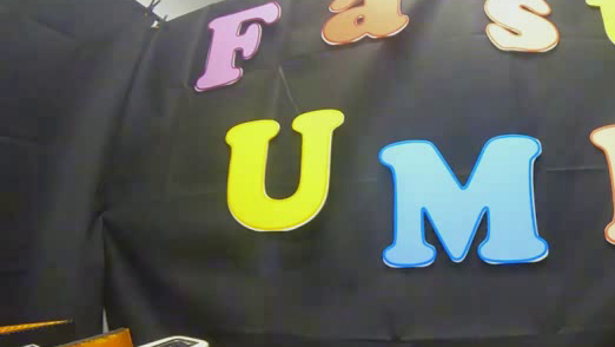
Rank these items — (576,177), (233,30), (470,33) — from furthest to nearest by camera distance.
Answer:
(233,30) > (470,33) > (576,177)

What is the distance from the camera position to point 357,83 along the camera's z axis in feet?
2.936

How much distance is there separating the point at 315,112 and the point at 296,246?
359mm

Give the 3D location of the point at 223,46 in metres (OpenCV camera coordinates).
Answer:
(-0.285, -0.448, 1.109)

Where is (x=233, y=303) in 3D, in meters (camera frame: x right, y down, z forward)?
(-0.198, 0.352, 0.878)

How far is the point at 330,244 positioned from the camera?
2.669ft

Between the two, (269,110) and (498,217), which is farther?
(269,110)

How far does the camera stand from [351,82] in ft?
2.959

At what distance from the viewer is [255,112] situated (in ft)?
3.205

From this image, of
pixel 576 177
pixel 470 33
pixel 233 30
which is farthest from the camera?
pixel 233 30

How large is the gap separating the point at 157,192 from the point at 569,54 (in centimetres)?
116.5

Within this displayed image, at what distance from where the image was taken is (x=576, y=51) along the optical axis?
2.309 ft

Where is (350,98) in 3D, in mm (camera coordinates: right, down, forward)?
(95, -205, 890)

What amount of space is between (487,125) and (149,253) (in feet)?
3.164

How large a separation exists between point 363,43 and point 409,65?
152 mm

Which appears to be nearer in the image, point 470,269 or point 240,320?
point 470,269

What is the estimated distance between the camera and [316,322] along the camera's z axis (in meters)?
0.785

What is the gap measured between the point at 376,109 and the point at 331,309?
20.64 inches

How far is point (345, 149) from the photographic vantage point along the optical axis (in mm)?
858

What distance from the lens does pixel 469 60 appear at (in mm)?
802

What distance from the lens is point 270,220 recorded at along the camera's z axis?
877 mm

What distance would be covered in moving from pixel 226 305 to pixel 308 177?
0.412 meters

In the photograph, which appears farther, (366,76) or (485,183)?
(366,76)
